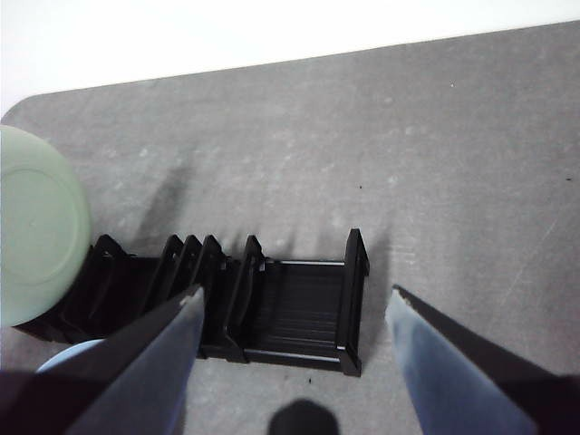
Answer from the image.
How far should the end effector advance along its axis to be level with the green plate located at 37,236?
Still 0.231 m.

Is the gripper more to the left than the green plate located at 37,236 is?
Nope.

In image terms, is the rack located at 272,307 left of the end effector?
Yep.

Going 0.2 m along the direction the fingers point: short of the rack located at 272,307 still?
Yep.

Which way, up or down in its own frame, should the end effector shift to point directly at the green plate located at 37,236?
It's down in the gripper's frame.

